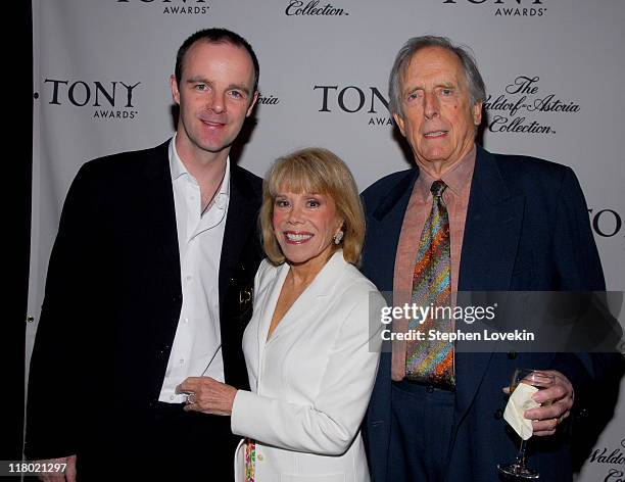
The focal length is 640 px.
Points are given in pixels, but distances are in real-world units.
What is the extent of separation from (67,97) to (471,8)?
2331 millimetres

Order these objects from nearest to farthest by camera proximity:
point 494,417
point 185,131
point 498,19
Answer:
point 494,417 → point 185,131 → point 498,19

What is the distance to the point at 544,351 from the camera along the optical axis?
7.34ft

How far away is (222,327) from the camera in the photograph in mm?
2510

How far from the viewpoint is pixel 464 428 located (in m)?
2.21

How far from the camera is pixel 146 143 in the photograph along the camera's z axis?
12.3ft

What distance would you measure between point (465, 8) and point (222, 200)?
6.16 ft

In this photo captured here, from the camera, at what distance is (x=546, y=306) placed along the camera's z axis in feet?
7.37

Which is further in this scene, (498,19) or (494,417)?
(498,19)

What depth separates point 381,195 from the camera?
2.65 metres

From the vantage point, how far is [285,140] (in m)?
3.68

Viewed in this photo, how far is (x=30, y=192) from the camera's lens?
11.9 ft

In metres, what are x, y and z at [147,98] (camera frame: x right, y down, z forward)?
(-0.96, -0.83, 3.71)

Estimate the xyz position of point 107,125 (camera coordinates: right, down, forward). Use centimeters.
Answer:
(-119, -67, 370)

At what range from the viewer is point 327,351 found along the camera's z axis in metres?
2.13

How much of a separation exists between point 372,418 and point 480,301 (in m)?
0.59

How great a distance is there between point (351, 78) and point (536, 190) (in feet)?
5.35

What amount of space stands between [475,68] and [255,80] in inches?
35.5

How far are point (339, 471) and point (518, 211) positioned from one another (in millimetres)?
1098

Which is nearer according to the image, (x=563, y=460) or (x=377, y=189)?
(x=563, y=460)

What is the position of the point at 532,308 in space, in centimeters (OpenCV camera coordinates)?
(77, 24, 223)

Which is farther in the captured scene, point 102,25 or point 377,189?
point 102,25

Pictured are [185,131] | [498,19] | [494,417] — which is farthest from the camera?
[498,19]
